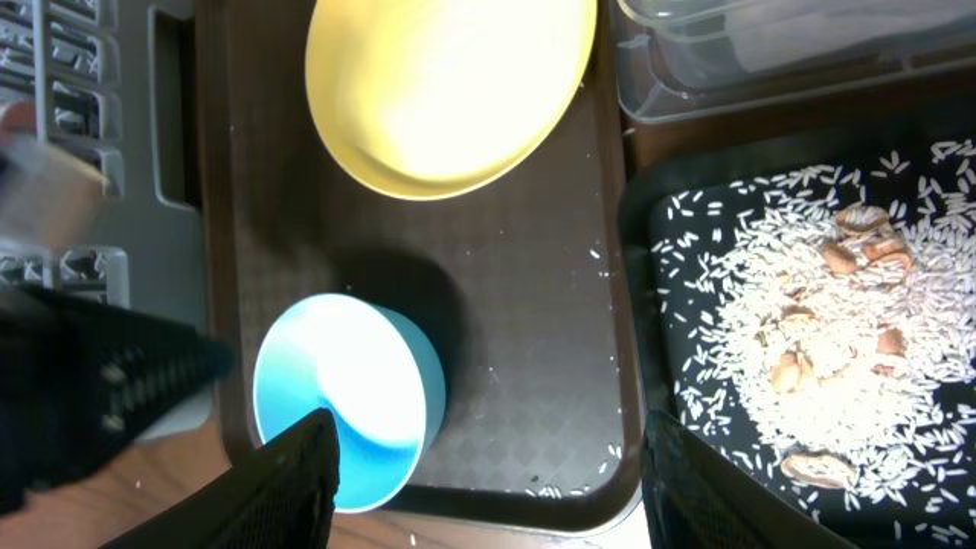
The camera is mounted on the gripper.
Input: If this photo were rotated a quarter turn clockwise, which part would the black tray near (848, 145) end up in, top or bottom?
A) bottom
B) top
Output: A) bottom
Input: Which side of the black tray near (848, 145) would you tap to send it away from the middle of the picture, right or left?
A) right
B) left
Output: B) left
